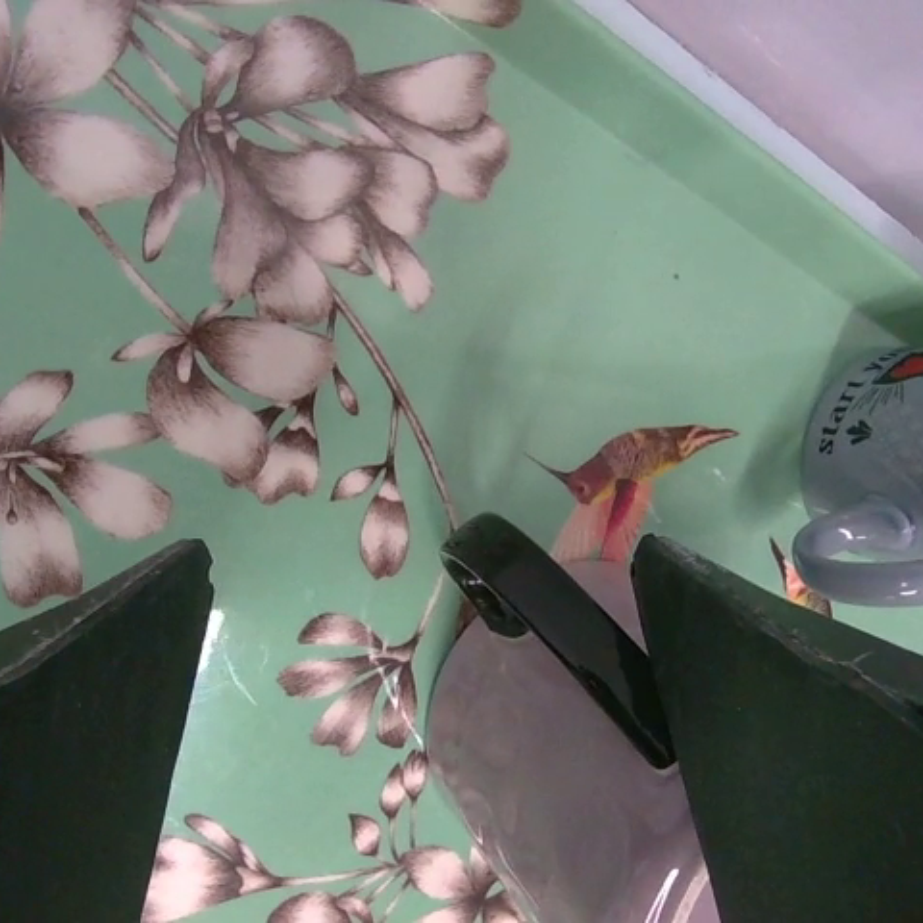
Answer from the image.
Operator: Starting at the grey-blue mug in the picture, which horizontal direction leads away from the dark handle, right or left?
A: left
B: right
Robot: B
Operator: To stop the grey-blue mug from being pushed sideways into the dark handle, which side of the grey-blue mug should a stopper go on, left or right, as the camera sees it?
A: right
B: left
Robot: B
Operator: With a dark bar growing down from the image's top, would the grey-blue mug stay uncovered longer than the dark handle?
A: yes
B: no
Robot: B
